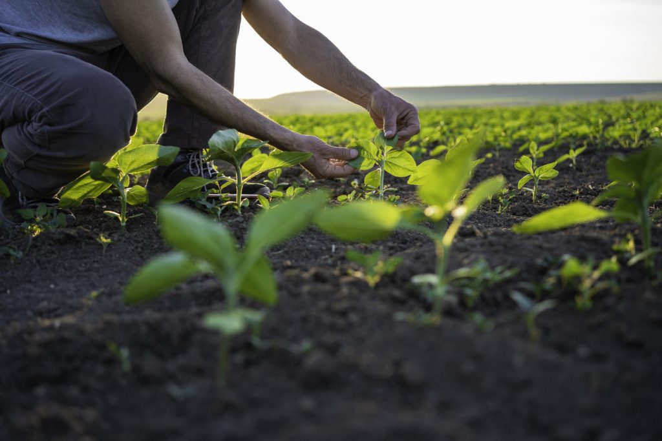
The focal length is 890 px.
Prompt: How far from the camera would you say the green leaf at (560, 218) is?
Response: Maybe 0.967 meters.

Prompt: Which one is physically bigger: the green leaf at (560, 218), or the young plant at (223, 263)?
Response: I'd go with the young plant.

